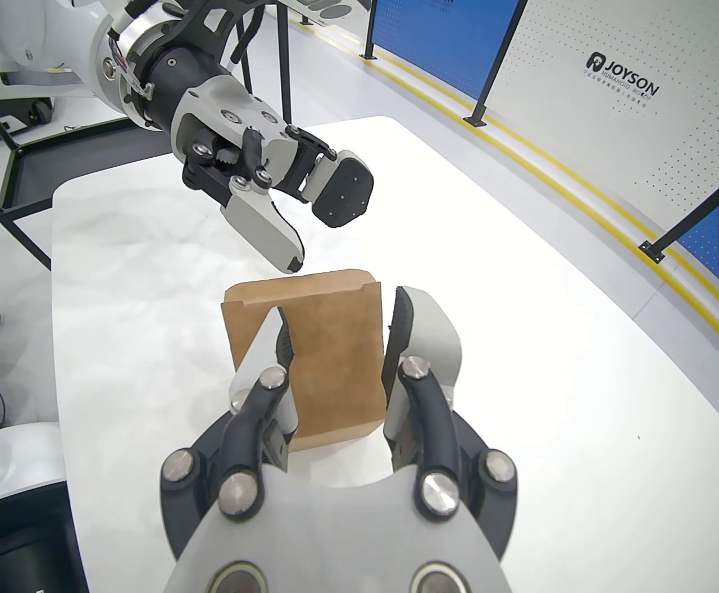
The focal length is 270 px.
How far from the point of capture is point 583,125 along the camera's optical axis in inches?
55.78

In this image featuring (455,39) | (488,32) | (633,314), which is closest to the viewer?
(633,314)

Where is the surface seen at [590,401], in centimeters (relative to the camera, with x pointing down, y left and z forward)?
(10.3, -25.5, 27.0)

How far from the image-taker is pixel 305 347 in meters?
0.142

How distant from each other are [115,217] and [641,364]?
67.2cm

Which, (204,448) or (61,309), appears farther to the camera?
(61,309)

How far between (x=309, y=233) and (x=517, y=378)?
11.37 inches

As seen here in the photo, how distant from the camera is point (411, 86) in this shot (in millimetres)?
2079

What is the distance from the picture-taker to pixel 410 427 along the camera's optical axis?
7.9 centimetres

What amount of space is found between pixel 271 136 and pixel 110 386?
0.247 meters

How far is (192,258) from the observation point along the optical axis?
312 millimetres

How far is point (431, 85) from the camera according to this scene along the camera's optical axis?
208.8 cm

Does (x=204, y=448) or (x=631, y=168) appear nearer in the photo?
(x=204, y=448)

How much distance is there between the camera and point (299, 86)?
199.8 centimetres

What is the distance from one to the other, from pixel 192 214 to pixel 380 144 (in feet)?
1.109

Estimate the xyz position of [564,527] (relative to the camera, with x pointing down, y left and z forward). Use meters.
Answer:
(0.186, -0.182, 0.211)

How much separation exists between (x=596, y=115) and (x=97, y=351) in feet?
7.362

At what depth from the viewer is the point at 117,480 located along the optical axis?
7.85 inches

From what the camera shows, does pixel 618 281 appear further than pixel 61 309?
Yes

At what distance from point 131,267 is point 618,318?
23.43 inches

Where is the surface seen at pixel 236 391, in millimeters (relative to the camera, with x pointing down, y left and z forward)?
(30, 37, 91)

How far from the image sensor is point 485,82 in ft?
5.558

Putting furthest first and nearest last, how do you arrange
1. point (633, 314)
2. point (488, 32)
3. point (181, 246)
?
point (488, 32) > point (633, 314) > point (181, 246)
